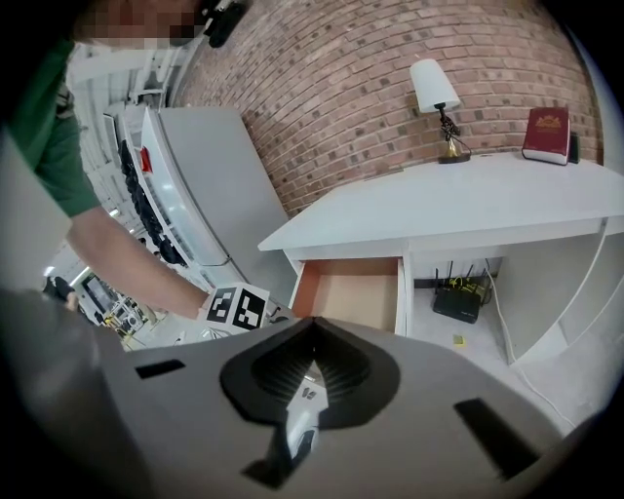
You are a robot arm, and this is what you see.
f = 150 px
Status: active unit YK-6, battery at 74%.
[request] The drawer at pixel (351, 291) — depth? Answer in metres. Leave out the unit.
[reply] 0.428
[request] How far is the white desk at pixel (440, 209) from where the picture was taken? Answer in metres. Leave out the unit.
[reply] 0.186
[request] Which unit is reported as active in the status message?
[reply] Unit YK-6.
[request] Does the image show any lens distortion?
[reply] Yes, the image has strong fisheye distortion, with curved lines and dark corners.
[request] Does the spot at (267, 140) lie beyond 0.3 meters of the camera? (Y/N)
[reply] Y
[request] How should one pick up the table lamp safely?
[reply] Grasp it by its base or stem, not the shade.
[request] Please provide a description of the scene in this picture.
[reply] A wide-angle view shows a white desk with an open drawer against a brick wall, with a lamp and a red book on top, a refrigerator to the left, and a person in a green top reaching in from the side.
